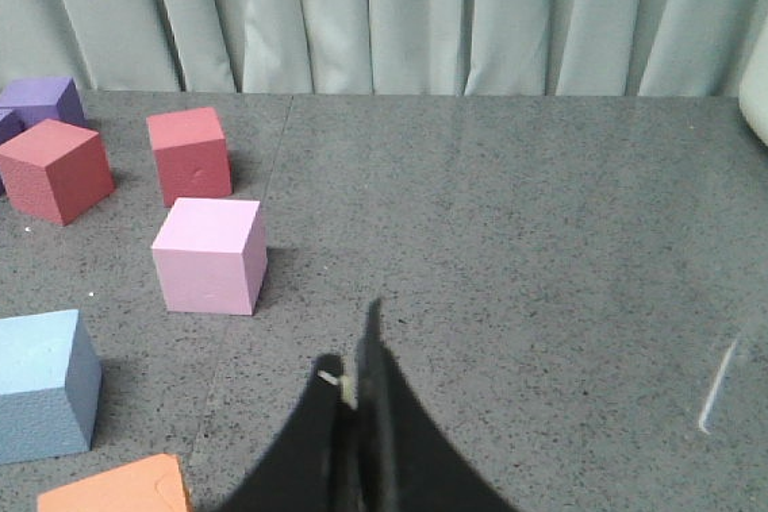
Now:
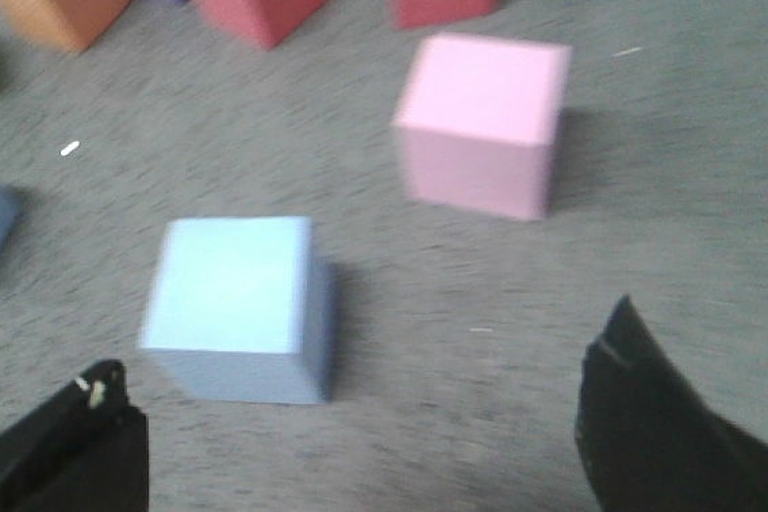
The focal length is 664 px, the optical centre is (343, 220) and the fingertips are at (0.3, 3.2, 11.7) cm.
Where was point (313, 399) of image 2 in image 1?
[82, 445]
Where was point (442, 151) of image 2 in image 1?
[182, 267]
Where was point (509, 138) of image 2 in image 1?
[227, 251]
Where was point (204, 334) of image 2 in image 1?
out of view
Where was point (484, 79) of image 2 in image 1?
[211, 219]
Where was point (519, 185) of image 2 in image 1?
[238, 287]
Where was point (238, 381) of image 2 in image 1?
[22, 433]
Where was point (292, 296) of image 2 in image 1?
[67, 355]
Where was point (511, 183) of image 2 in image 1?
[232, 286]
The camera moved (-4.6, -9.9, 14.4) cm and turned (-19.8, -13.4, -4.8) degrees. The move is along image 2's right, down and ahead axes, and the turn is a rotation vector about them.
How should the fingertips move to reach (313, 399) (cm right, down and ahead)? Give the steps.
Same point in image 1: (82, 445)
Lens distortion: small
Without the rotation = (82, 445) rotated by (19.8, 13.4, 4.8) degrees = (251, 187)
Parallax in y = 187 - 399 = -212 px
Pixels from centre = 187 - 220 = -33 px
Depth = (focal length * move down - pixels from centre * move ahead) / parallax = (664 * (-9.9) - (-33) * 14.4) / (-212) = (-6573.6 - (-475.2)) / (-212) = -6098.4 / (-212) = 28.8 cm
Right of the camera = (x - centre x) * depth / focal length = (313 - 343) * 28.8 / 664 = -1.3 cm
Down from the camera = (y - centre y) * depth / focal length = (399 - 220) * 28.8 / 664 = 7.8 cm
From the fingertips = (right, down, depth) - fingertips = (-1.3, 7.8, 28.8) - (0.3, 3.2, 11.7) = (-1.6, 4.6, 17.1) cm
Between the fingers? no
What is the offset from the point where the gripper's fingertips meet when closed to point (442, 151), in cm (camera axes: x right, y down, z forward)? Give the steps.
Same point in image 1: (182, 267)
Lens distortion: small
Without the rotation = (182, 267) rotated by (19.8, 13.4, 4.8) degrees = (345, 26)
Parallax in y = 26 - 151 = -125 px
Pixels from centre = 26 - 220 = -194 px
Depth = (focal length * move down - pixels from centre * move ahead) / parallax = (664 * (-9.9) - (-194) * 14.4) / (-125) = (-6573.6 - (-2793.6)) / (-125) = -3780 / (-125) = 30.2 cm
Right of the camera = (x - centre x) * depth / focal length = (442 - 343) * 30.2 / 664 = 4.5 cm
Down from the camera = (y - centre y) * depth / focal length = (151 - 220) * 30.2 / 664 = -3.1 cm
From the fingertips = (right, down, depth) - fingertips = (4.5, -3.1, 30.2) - (0.3, 3.2, 11.7) = (4.2, -6.3, 18.5) cm
Between the fingers? no
